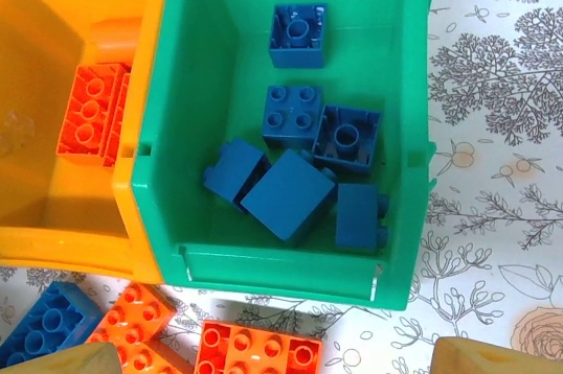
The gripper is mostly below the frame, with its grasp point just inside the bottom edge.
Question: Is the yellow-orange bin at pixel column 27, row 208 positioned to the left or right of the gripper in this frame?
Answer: For the yellow-orange bin, it's left.

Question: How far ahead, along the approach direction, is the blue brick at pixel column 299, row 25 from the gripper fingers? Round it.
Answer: About 8in.

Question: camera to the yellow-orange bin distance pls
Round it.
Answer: It's roughly 10in from the lens.

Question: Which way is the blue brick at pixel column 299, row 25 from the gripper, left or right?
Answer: Confirmed: right.

